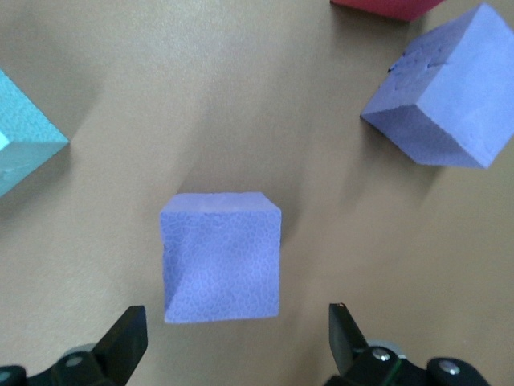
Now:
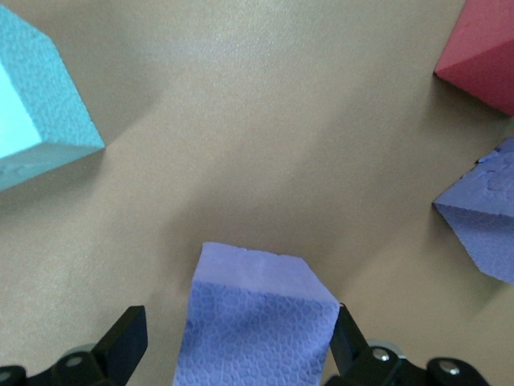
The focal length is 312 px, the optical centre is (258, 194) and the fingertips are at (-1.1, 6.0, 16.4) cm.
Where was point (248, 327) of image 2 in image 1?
[211, 241]
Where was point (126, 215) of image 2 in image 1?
[106, 194]
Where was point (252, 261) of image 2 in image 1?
[214, 199]
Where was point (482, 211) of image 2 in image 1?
[389, 108]
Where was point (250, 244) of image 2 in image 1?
[216, 190]
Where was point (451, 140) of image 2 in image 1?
[362, 56]
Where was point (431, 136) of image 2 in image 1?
[344, 58]
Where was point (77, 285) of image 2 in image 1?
[83, 261]
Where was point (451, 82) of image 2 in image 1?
[347, 5]
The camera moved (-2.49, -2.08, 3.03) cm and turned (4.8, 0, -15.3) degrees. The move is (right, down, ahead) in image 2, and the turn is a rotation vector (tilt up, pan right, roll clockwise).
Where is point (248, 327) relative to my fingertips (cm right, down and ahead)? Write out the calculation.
Same point in image 1: (211, 241)
Lens distortion: small
Without the rotation = (211, 241) rotated by (-4.8, 0, 15.3) degrees = (196, 253)
Shift in y = 253 - 327 = -74 px
Pixels from centre = 253 - 194 = 59 px
Depth = (focal length * move down - pixels from centre * move ahead) / shift = (312 * (-2.08) - 59 * 3.03) / (-74) = (-648.96 - 178.77) / (-74) = -827.73 / (-74) = 11.2 cm
Right of the camera = (x - centre x) * depth / focal length = (248 - 258) * 11.2 / 312 = -0.4 cm
Down from the camera = (y - centre y) * depth / focal length = (327 - 194) * 11.2 / 312 = 4.8 cm
From the fingertips = (right, down, depth) - fingertips = (-0.4, 4.8, 11.2) - (-1.1, 6.0, 16.4) = (0.7, -1.2, -5.2) cm
Would the fingertips close on that exact spot? no
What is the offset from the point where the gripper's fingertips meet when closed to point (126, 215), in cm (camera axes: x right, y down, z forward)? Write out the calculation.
Same point in image 1: (106, 194)
Lens distortion: small
Without the rotation = (106, 194) rotated by (-4.8, 0, 15.3) degrees = (108, 180)
Shift in y = 180 - 215 = -35 px
Pixels from centre = 180 - 194 = -14 px
Depth = (focal length * move down - pixels from centre * move ahead) / shift = (312 * (-2.08) - (-14) * 3.03) / (-35) = (-648.96 - (-42.42)) / (-35) = -606.54 / (-35) = 17.3 cm
Right of the camera = (x - centre x) * depth / focal length = (126 - 258) * 17.3 / 312 = -7.3 cm
Down from the camera = (y - centre y) * depth / focal length = (215 - 194) * 17.3 / 312 = 1.2 cm
From the fingertips = (right, down, depth) - fingertips = (-7.3, 1.2, 17.3) - (-1.1, 6.0, 16.4) = (-6.2, -4.8, 0.9) cm
Would the fingertips close on that exact spot? no
